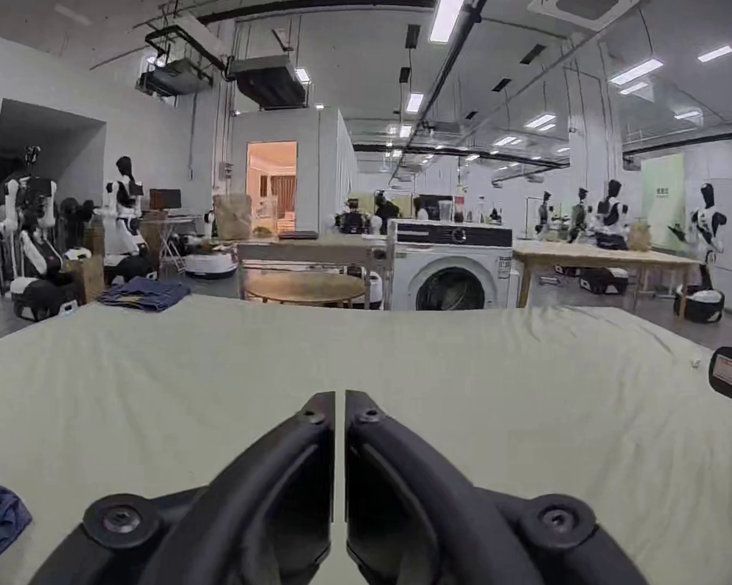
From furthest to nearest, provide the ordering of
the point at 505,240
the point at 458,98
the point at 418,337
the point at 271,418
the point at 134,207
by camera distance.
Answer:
the point at 458,98
the point at 134,207
the point at 505,240
the point at 418,337
the point at 271,418

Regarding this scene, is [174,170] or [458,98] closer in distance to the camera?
[174,170]

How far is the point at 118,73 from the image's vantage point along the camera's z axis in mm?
3262

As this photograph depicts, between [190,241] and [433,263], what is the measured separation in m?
3.27

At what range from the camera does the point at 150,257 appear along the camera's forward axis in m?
3.06

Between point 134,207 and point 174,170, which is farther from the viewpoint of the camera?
point 174,170

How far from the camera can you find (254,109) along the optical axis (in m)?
5.70

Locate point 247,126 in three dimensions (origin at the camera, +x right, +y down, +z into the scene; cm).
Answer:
(-249.6, -353.8, 560.1)

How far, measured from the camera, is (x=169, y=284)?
3.166ft

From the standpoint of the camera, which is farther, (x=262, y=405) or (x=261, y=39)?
(x=261, y=39)

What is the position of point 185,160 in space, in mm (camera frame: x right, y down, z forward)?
(-3648, -2647, 5125)

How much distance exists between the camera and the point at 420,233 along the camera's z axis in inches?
54.21

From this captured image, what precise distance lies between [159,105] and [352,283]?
5.49m

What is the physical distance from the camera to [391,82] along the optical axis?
720.9 centimetres

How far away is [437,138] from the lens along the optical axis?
7.71 metres

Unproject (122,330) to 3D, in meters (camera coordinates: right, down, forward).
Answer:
(-0.609, 0.115, 0.615)

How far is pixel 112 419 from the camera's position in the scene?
33.2 centimetres

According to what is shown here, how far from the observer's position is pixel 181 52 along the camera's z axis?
3.73m

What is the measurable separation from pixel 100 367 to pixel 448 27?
4652 mm

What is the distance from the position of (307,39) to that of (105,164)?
5.21 metres

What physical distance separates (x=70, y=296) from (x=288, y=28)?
21.725 feet

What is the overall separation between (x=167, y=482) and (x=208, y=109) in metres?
6.70

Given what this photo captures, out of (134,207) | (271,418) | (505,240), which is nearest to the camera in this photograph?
(271,418)
